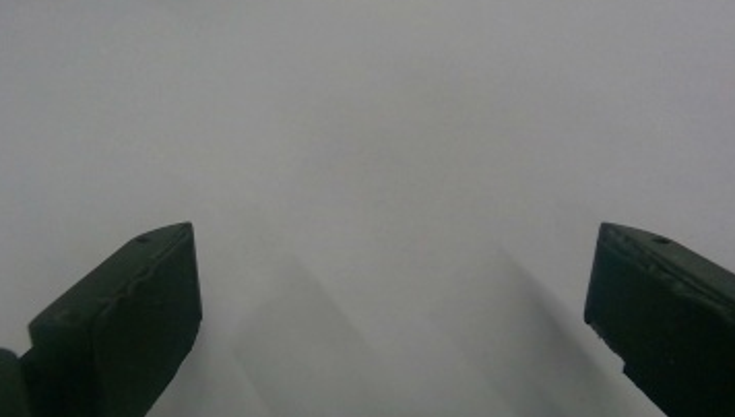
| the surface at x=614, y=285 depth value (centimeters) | 8.1 |
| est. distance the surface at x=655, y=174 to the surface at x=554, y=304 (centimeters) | 5.2 |
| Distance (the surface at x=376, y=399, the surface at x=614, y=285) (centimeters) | 5.5 |
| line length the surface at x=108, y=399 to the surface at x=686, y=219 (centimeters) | 13.9 |
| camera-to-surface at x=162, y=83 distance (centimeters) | 14.8 |
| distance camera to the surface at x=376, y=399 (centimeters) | 10.1 |
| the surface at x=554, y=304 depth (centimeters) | 11.1 |
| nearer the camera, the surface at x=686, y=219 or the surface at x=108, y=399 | surface at x=108, y=399 |
